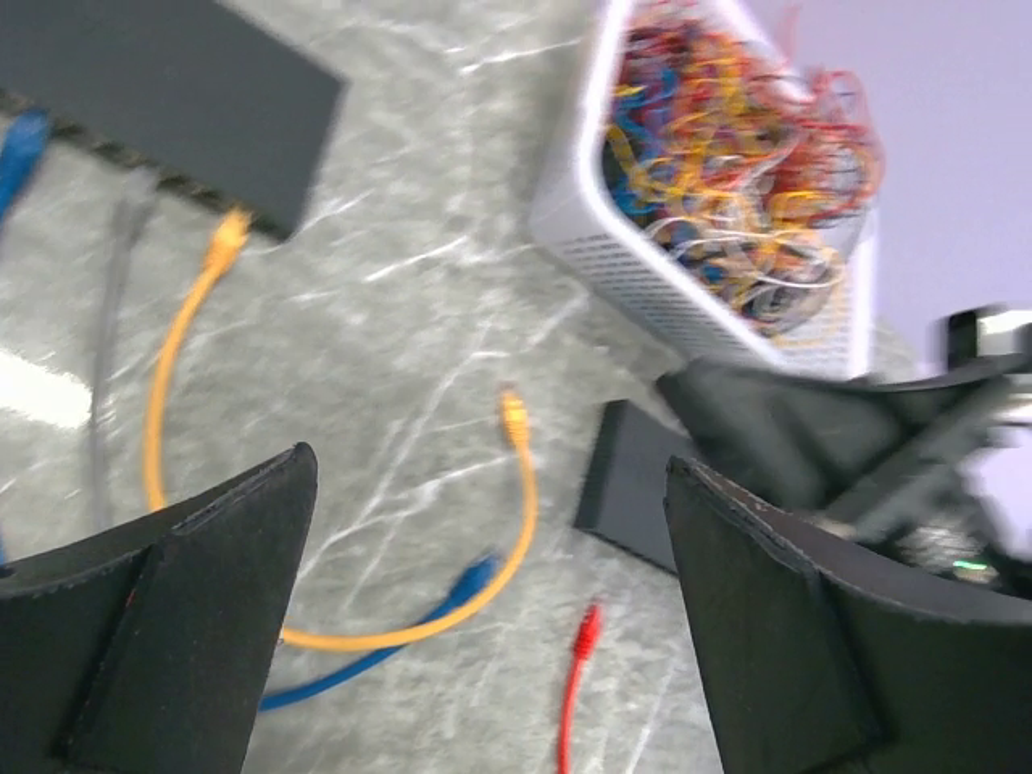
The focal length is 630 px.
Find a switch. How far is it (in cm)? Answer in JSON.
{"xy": [163, 89], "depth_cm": 29.4}
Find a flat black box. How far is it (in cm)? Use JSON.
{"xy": [621, 486], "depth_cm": 44.5}
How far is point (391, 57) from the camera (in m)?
0.403
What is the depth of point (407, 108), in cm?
40.6
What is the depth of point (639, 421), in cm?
46.5
